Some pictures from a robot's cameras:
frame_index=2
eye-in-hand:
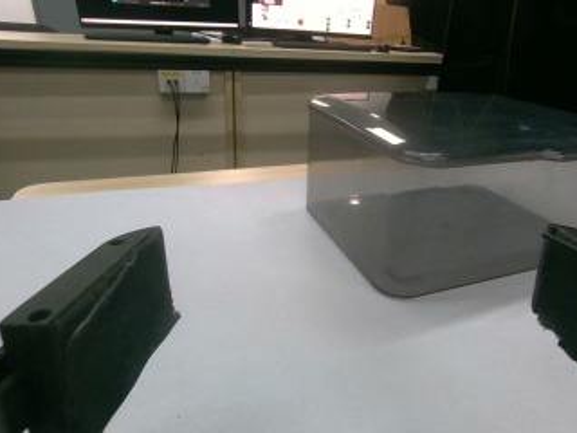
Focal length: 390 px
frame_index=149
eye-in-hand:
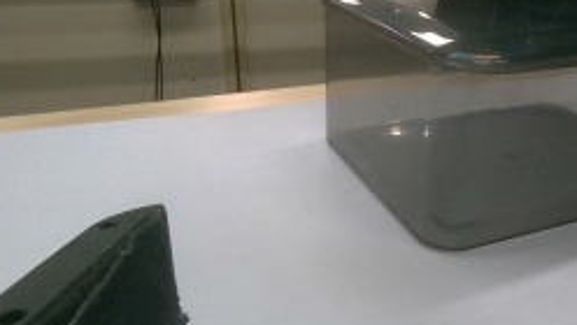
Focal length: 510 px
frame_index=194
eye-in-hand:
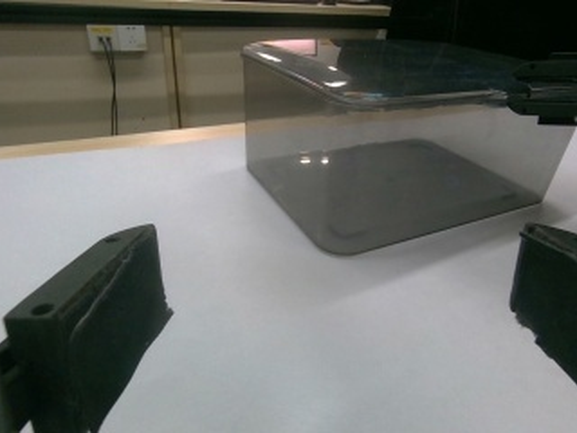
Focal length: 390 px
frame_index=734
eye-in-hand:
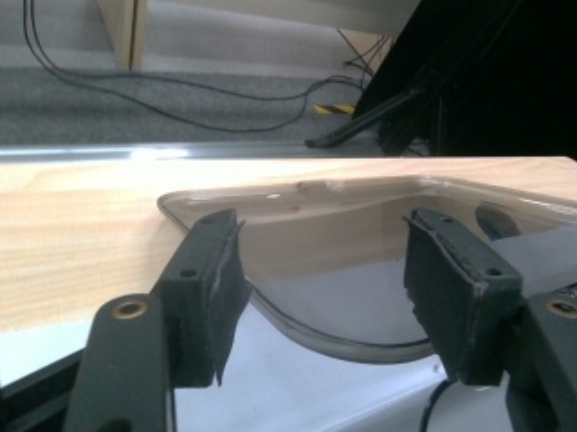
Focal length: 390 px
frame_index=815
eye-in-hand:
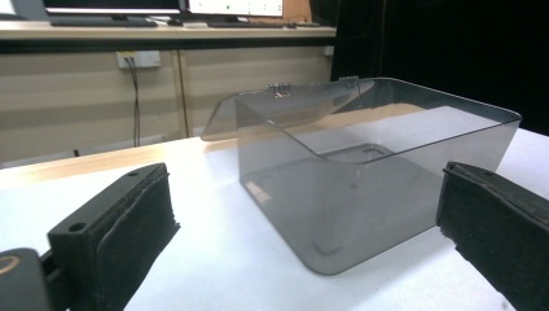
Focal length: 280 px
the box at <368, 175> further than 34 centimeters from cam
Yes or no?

No.

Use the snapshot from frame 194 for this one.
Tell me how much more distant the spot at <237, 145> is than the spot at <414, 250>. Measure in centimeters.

The difference in camera distance, the spot at <237, 145> minus the spot at <414, 250>, is 13.8 centimeters.

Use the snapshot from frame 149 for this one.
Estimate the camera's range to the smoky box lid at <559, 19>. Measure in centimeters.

The smoky box lid at <559, 19> has a depth from the camera of 25.1 centimeters.

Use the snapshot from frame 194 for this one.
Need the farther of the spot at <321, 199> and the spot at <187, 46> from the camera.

Between the spot at <321, 199> and the spot at <187, 46>, the greater distance from the camera belongs to the spot at <187, 46>.

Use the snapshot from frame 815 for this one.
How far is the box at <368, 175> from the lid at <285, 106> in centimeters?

Taking depth into account, the box at <368, 175> and the lid at <285, 106> are 17.4 centimeters apart.

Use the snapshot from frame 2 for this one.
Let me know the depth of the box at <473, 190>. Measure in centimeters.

The camera sees the box at <473, 190> at a depth of 23.2 centimeters.

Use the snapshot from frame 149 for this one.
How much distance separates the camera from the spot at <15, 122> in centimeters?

The camera is separated from the spot at <15, 122> by 48.0 centimeters.

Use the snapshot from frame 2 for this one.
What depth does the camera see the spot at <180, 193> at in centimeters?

The estimated depth of the spot at <180, 193> from the camera is 39.6 centimeters.

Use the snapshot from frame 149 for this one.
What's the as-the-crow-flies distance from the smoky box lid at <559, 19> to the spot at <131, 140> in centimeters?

The distance of the smoky box lid at <559, 19> from the spot at <131, 140> is about 28.7 centimeters.

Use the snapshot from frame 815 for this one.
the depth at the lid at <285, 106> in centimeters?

Seen from the camera, the lid at <285, 106> lies at a depth of 32.8 centimeters.

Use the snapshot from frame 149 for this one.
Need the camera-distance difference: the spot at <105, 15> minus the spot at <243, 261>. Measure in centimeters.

Seen from the camera, the spot at <105, 15> lies further off than the spot at <243, 261> by about 113.3 centimeters.

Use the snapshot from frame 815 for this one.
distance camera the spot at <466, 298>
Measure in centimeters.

The z-distance from the camera to the spot at <466, 298> is 19.9 centimeters.

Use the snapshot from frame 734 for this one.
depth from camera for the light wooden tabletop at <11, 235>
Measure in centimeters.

The distance from the camera to the light wooden tabletop at <11, 235> is 17.8 centimeters.

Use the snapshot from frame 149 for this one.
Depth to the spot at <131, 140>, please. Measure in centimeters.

The distance between the lens and the spot at <131, 140> is 37.8 centimeters.

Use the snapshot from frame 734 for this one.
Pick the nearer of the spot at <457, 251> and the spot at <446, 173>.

Between the spot at <457, 251> and the spot at <446, 173>, the one closer to the camera is the spot at <457, 251>.

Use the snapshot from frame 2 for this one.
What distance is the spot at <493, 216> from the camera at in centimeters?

The spot at <493, 216> appears at a camera distance of 24.7 centimeters.

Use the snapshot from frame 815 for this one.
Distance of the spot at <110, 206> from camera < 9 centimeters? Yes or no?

Yes.

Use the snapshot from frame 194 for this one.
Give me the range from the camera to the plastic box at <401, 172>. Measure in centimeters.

From the lens, the plastic box at <401, 172> is about 23.4 centimeters away.

